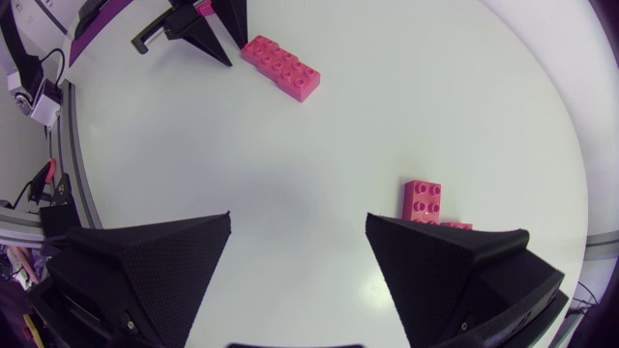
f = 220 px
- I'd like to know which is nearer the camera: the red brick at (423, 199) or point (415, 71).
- The red brick at (423, 199)
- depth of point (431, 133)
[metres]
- Around 0.207 metres
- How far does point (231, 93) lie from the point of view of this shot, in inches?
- Around 8.9 inches
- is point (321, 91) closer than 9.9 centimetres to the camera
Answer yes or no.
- No
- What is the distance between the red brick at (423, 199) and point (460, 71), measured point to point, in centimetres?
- Around 20.8 centimetres
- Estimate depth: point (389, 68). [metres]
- Around 0.229 metres
